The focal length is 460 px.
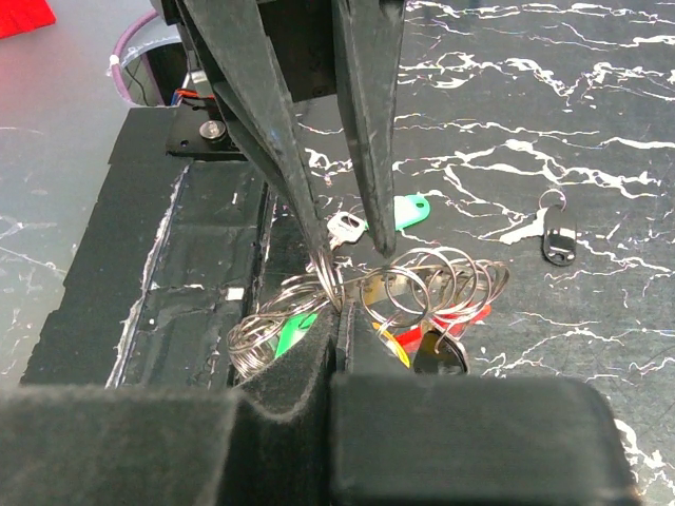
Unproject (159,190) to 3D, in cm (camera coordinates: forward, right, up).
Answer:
(34.2, -12.9, 4.6)

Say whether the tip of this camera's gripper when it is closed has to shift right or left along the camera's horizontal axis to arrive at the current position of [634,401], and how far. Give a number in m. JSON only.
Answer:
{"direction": "right", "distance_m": 0.165}

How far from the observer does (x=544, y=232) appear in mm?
303

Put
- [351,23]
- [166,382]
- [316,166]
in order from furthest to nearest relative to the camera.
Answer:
[316,166], [166,382], [351,23]

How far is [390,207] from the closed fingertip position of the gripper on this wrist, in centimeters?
3.9

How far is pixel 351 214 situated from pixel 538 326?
142 millimetres

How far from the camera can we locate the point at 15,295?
301 mm

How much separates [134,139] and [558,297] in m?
0.336

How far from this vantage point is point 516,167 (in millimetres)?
340

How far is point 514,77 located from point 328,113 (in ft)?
0.557

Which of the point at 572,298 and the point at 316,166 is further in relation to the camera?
the point at 316,166

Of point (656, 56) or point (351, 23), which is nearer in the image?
point (351, 23)

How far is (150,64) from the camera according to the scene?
1.433 ft

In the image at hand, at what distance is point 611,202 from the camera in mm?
318

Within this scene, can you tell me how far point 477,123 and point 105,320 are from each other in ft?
1.002

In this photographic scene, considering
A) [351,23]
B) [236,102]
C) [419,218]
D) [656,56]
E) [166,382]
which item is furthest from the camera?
[656,56]

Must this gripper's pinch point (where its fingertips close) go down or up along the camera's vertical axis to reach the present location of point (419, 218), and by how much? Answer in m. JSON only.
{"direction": "up", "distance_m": 0.043}

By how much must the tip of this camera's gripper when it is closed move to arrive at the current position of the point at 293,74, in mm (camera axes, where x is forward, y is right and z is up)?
(31, -18, 89)

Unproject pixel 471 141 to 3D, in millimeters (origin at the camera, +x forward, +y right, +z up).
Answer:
(356, 107, 88)

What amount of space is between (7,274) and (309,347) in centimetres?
29.6

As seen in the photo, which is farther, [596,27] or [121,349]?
[596,27]

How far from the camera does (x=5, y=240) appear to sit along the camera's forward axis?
326mm

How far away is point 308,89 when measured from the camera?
0.618 ft

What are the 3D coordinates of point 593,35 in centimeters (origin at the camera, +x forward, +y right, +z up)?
(42.7, 24.8, 21.1)

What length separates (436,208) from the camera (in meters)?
0.322

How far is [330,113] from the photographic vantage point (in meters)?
0.380

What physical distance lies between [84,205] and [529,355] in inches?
12.55
